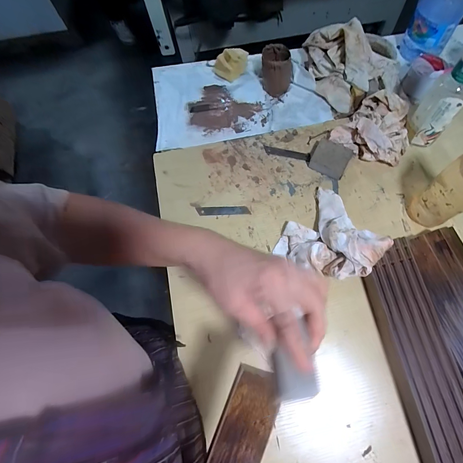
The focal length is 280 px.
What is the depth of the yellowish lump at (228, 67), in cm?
65.3
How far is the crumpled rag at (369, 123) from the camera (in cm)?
57.0
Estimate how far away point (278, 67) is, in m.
0.590
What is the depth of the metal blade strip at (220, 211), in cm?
52.1
